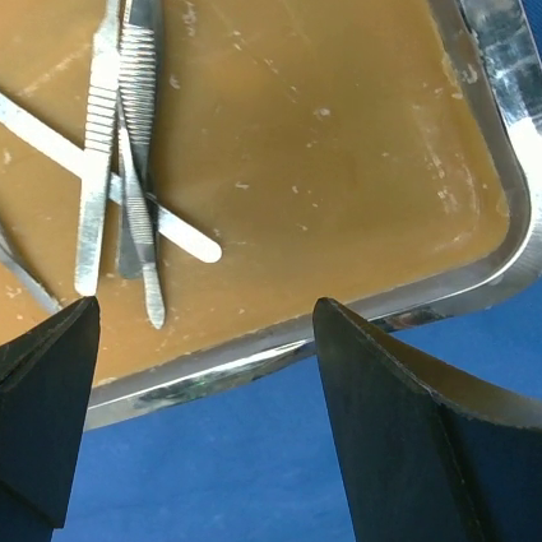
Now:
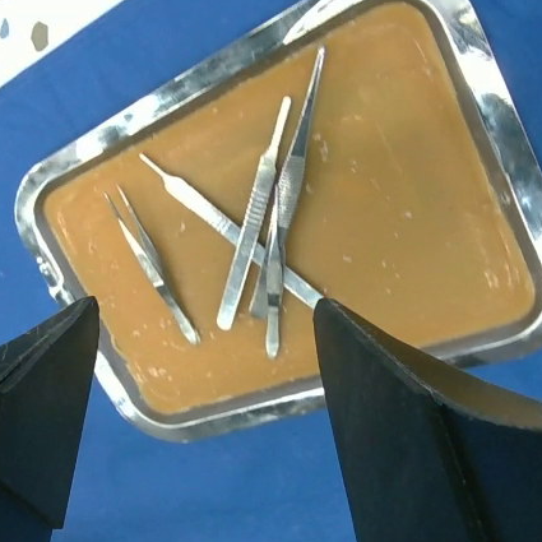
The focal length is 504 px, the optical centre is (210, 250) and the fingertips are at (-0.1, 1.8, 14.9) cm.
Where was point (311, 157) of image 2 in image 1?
[172, 30]
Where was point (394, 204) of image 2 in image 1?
[303, 97]
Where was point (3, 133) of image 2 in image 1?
out of view
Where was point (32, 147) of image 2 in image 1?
out of view
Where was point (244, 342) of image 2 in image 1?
[119, 309]
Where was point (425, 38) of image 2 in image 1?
out of view
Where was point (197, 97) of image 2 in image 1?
out of view
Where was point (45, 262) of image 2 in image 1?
out of view
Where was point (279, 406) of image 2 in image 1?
[175, 388]
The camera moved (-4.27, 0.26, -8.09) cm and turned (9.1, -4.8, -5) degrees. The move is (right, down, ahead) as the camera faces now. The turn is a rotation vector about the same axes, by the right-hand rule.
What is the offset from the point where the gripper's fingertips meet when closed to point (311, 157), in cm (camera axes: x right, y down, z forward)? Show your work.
In image 1: (172, 30)
Lens distortion: small
Without the rotation = (172, 30) rotated by (-9.1, 4.8, 5) degrees = (230, 119)
Shift in x = 230 − 311 = -81 px
Pixels from centre = 230 − 210 = 20 px
Depth = (focal length × move right − pixels from centre × move ahead) / shift = (504 × (-4.27) − 20 × (-8.09)) / (-81) = (-2152.08 − (-161.8)) / (-81) = -1990.28 / (-81) = 24.6 cm
Right of the camera = (x − centre x) × depth / focal length = (311 − 210) × 24.6 / 504 = 4.9 cm
Down from the camera = (y − centre y) × depth / focal length = (157 − 250) × 24.6 / 504 = -4.5 cm
Offset = (right, down, depth) − fingertips = (4.9, -4.5, 24.6) − (-0.1, 1.8, 14.9) = (5.0, -6.3, 9.7) cm
If I closed now, would that point be between the fingertips? no
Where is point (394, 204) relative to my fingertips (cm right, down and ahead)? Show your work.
In image 1: (303, 97)
Lens distortion: small
Without the rotation = (303, 97) rotated by (-9.1, 4.8, 5) degrees = (353, 189)
Shift in x = 353 − 394 = -41 px
Pixels from centre = 353 − 210 = 143 px
Depth = (focal length × move right − pixels from centre × move ahead) / shift = (504 × (-4.27) − 143 × (-8.09)) / (-41) = (-2152.08 − (-1156.87)) / (-41) = -995.21 / (-41) = 24.3 cm
Right of the camera = (x − centre x) × depth / focal length = (394 − 210) × 24.3 / 504 = 8.9 cm
Down from the camera = (y − centre y) × depth / focal length = (204 − 250) × 24.3 / 504 = -2.2 cm
Offset = (right, down, depth) − fingertips = (8.9, -2.2, 24.3) − (-0.1, 1.8, 14.9) = (9.0, -4.0, 9.4) cm
If I closed now, would that point be between the fingertips? no
